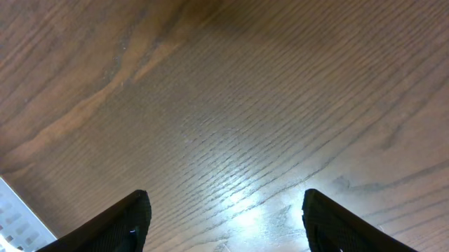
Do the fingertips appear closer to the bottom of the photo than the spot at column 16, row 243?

No.

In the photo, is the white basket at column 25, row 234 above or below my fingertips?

Below.

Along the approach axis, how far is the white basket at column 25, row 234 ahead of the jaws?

0.103 meters.

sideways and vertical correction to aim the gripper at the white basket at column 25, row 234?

0.218 meters left and 0.143 meters down.

